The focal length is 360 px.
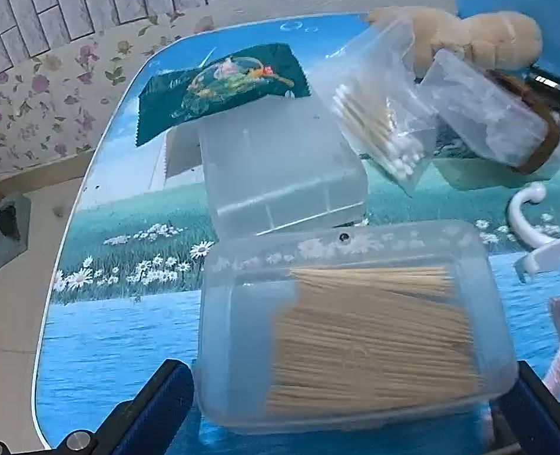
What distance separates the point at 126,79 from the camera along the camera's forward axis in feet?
2.714

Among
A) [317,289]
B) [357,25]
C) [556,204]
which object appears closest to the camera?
[317,289]

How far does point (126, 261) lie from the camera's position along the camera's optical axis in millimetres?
160

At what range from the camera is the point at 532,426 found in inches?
2.55

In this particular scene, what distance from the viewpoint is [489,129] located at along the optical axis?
124 millimetres

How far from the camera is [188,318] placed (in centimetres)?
13.8

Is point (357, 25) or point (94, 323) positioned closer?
point (94, 323)

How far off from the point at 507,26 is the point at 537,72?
3.9 centimetres

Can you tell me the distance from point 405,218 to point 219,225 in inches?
3.06

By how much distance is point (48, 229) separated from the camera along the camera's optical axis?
0.999 meters

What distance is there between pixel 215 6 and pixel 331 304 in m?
0.785

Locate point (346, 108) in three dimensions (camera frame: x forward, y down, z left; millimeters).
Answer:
(181, -63, -33)

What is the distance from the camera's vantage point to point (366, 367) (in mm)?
97

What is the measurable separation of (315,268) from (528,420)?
0.085m

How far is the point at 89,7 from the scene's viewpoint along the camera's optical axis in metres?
0.646

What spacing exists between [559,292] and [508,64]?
0.506 feet

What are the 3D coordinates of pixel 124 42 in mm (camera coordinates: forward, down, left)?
(740, -448, 394)

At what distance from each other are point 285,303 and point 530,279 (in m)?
0.100

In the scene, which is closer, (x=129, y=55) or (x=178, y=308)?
(x=178, y=308)

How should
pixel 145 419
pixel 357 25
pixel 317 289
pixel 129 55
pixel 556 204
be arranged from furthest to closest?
pixel 129 55 → pixel 357 25 → pixel 556 204 → pixel 317 289 → pixel 145 419

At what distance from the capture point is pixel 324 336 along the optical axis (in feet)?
0.350

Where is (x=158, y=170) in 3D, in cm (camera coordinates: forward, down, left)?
(19.5, -3.3, 6.9)

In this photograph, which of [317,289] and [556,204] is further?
[556,204]
